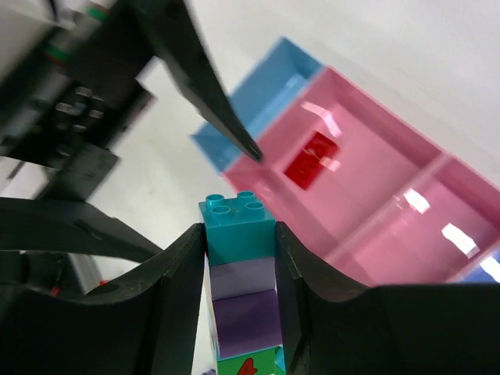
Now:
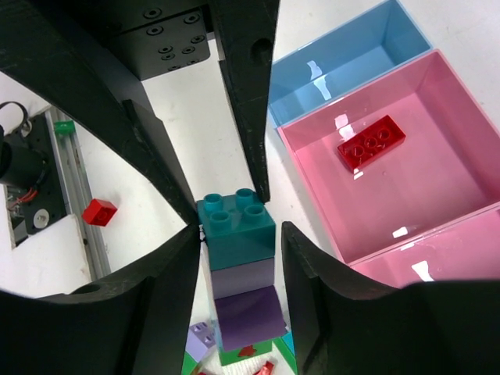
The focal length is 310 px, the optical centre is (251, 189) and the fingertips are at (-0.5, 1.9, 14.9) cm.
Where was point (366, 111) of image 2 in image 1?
[302, 130]
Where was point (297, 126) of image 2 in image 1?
[240, 165]
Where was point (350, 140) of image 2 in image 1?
[292, 162]
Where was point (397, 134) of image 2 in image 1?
[330, 144]
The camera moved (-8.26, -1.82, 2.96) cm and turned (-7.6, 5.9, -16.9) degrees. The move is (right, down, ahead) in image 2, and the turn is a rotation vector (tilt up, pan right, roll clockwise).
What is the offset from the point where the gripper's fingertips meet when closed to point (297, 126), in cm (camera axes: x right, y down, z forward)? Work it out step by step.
Match in image 1: (240, 165)
Lens distortion: small
With the camera's turn undone = (240, 165) rotated by (7.6, -5.9, 16.9) degrees = (222, 116)
Shift in x = 222 - 297 = -75 px
Pixels from centre = 222 - 251 = -29 px
Depth = (focal length * move right - pixels from centre * move ahead) / shift = (310 * (-8.26) - (-29) * 2.96) / (-75) = (-2560.6 - (-85.84)) / (-75) = -2474.76 / (-75) = 33.0 cm
Right of the camera = (x - centre x) * depth / focal length = (297 - 251) * 33.0 / 310 = 4.9 cm
Down from the camera = (y - centre y) * depth / focal length = (126 - 189) * 33.0 / 310 = -6.7 cm
Offset = (right, down, depth) - fingertips = (4.9, -6.7, 33.0) - (-0.5, 1.9, 14.9) = (5.4, -8.6, 18.1) cm
Between the fingers? no
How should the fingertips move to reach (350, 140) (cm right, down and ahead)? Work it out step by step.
Match in image 1: (292, 162)
Lens distortion: small
With the camera's turn undone = (292, 162) rotated by (7.6, -5.9, 16.9) degrees = (273, 130)
Shift in x = 273 - 350 = -77 px
Pixels from centre = 273 - 251 = 22 px
Depth = (focal length * move right - pixels from centre * move ahead) / shift = (310 * (-8.26) - 22 * 2.96) / (-77) = (-2560.6 - 65.12) / (-77) = -2625.72 / (-77) = 34.1 cm
Right of the camera = (x - centre x) * depth / focal length = (350 - 251) * 34.1 / 310 = 10.9 cm
Down from the camera = (y - centre y) * depth / focal length = (140 - 189) * 34.1 / 310 = -5.4 cm
Offset = (right, down, depth) - fingertips = (10.9, -5.4, 34.1) - (-0.5, 1.9, 14.9) = (11.4, -7.3, 19.2) cm
Between the fingers? no
